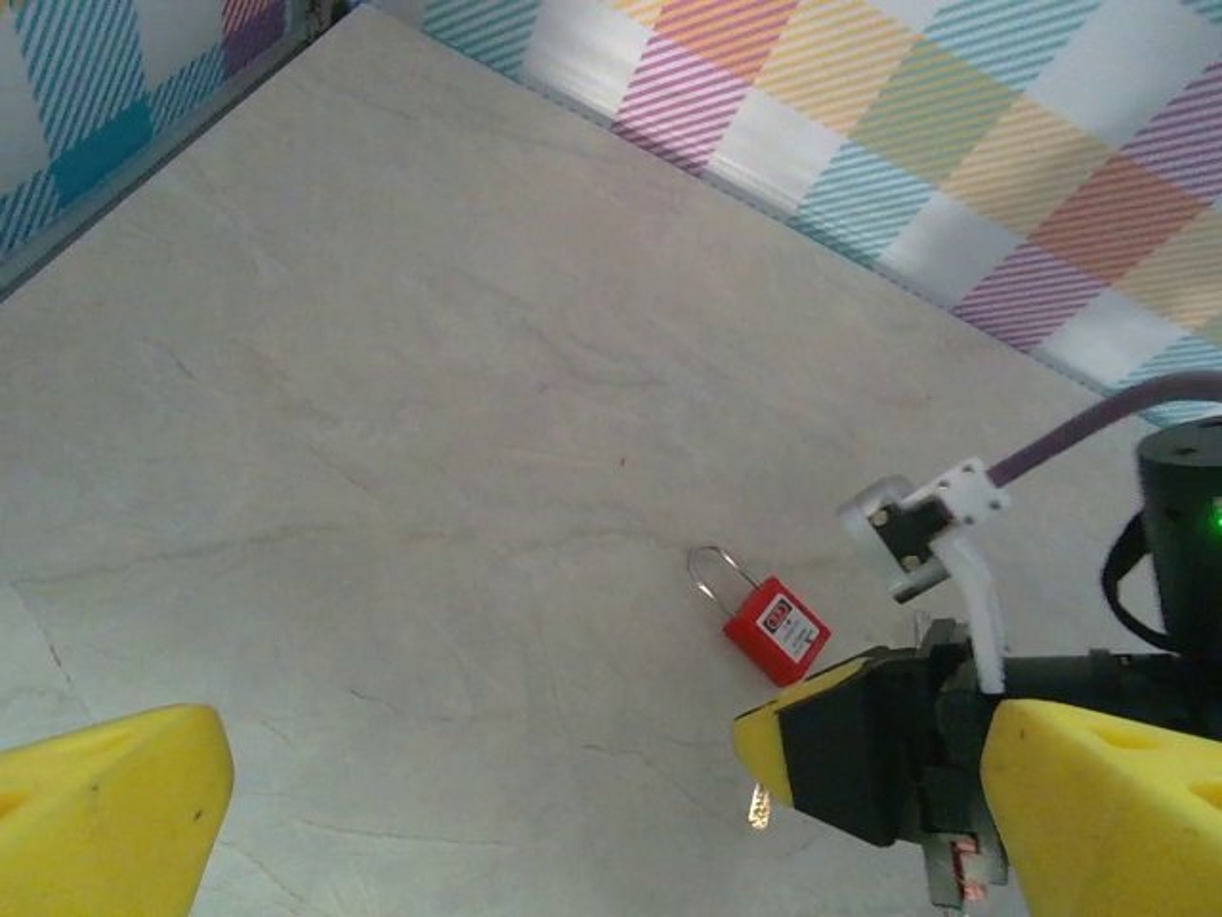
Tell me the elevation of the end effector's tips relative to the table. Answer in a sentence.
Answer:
To bring its tips level with the table, the hand must descend 10.0 inches.
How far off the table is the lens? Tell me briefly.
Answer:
The camera is 13.6 inches above the table.
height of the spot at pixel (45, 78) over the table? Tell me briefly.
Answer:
The spot at pixel (45, 78) is 1.5 inches above the table.
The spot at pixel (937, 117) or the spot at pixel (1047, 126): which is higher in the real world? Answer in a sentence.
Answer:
Of the spot at pixel (937, 117) and the spot at pixel (1047, 126), the spot at pixel (1047, 126) is higher.
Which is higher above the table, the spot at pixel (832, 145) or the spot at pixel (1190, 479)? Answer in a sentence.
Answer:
Of the spot at pixel (832, 145) and the spot at pixel (1190, 479), the spot at pixel (1190, 479) is higher.
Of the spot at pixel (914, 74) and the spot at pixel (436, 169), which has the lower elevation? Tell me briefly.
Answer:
The one that's lower is the spot at pixel (436, 169).
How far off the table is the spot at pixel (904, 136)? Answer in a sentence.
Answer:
Relative to the table, the height of the spot at pixel (904, 136) is 4.0 inches.
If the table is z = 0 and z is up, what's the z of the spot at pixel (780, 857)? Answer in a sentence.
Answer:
Relative to the table, the height of the spot at pixel (780, 857) is 0.0 inches.
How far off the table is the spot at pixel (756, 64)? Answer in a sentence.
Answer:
Measured up from the table, the spot at pixel (756, 64) is at 3.7 inches.
